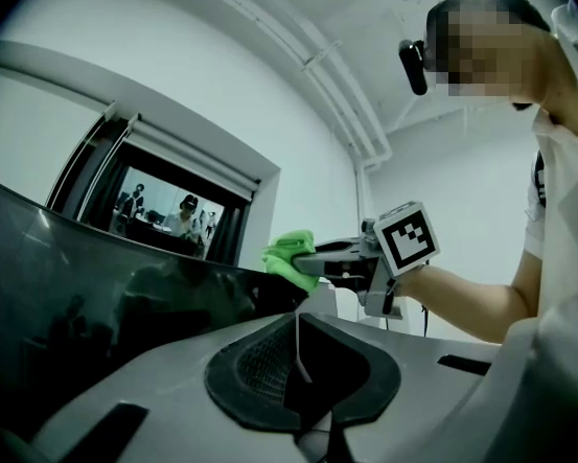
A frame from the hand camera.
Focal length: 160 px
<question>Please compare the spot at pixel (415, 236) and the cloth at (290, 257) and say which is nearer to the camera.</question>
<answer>spot at pixel (415, 236)</answer>
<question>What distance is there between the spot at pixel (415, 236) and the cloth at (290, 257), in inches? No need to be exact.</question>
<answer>7</answer>
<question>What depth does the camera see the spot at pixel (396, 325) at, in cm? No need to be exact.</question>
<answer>60</answer>
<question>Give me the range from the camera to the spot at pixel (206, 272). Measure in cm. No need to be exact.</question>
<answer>15</answer>
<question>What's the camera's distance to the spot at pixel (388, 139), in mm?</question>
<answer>1881</answer>
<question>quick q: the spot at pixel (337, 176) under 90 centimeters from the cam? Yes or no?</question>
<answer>no</answer>
